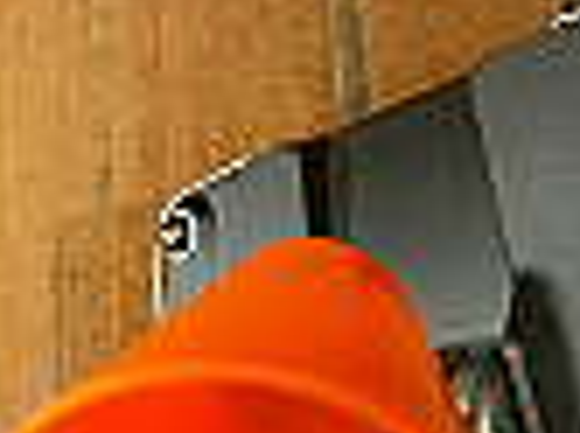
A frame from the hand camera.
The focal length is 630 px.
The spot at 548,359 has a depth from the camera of 17.8 in.
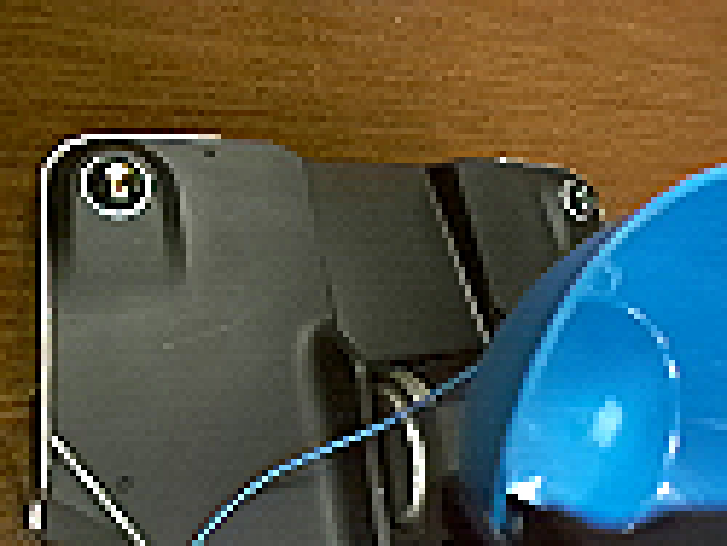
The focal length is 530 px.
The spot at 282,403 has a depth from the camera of 17.4 in.
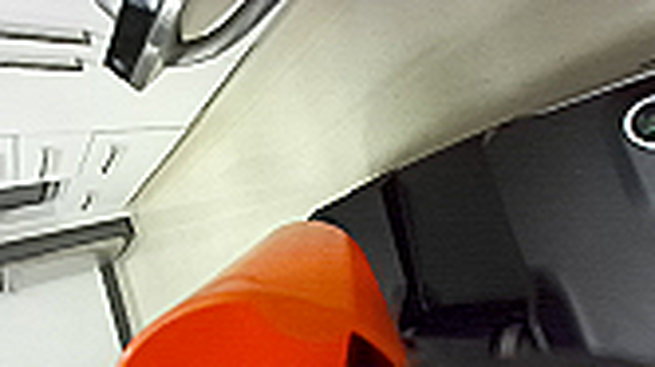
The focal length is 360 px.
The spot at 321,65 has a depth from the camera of 41.5 in.
